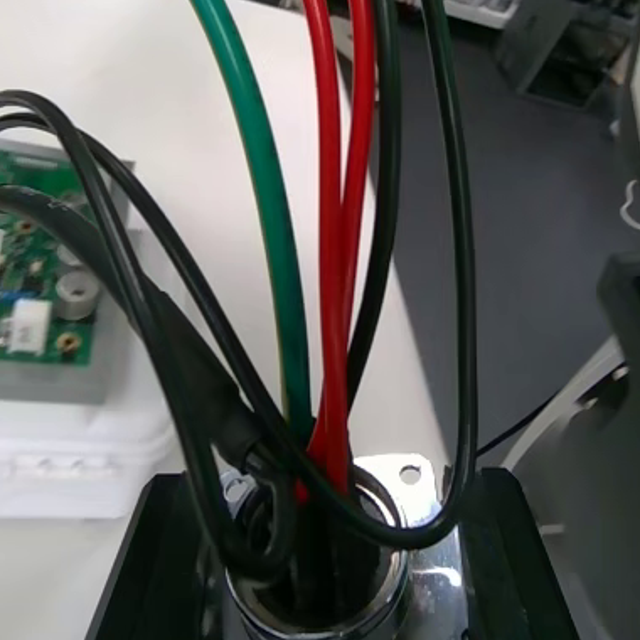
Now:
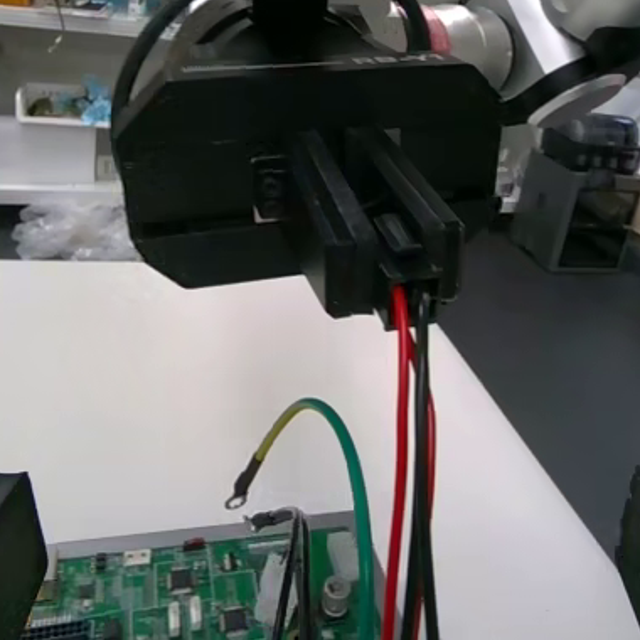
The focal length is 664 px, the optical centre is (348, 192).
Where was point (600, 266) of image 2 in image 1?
[567, 103]
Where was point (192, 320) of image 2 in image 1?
[97, 17]
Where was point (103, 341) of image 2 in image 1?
[0, 11]
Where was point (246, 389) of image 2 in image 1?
[126, 86]
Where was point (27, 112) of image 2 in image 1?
out of view
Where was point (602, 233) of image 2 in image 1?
[580, 70]
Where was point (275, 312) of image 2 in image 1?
[183, 31]
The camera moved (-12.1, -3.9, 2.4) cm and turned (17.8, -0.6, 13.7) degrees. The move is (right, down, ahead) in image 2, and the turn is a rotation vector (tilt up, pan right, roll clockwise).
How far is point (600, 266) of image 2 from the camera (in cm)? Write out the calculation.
In image 1: (567, 103)
Lens distortion: small
With the camera's turn undone = (567, 103) rotated by (-17.8, 0.6, -13.7) degrees = (571, 258)
Parallax in x = 571 − 600 = -29 px
Pixels from centre = 571 − 348 = 223 px
Depth = (focal length × move right − pixels from centre × move ahead) ÷ parallax = (664 × (-12.1) − 223 × 2.4) ÷ (-29) = (-8034.4 − 535.2) ÷ (-29) = -8569.6 ÷ (-29) = 295.5 cm
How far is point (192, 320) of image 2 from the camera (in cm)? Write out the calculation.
In image 1: (97, 17)
Lens distortion: small
With the camera's turn undone = (97, 17) rotated by (-17.8, 0.6, -13.7) degrees = (100, 287)
Parallax in x = 100 − 192 = -92 px
Pixels from centre = 100 − 348 = -248 px
Depth = (focal length × move right − pixels from centre × move ahead) ÷ parallax = (664 × (-12.1) − (-248) × 2.4) ÷ (-92) = (-8034.4 − (-595.2)) ÷ (-92) = -7439.2 ÷ (-92) = 80.9 cm
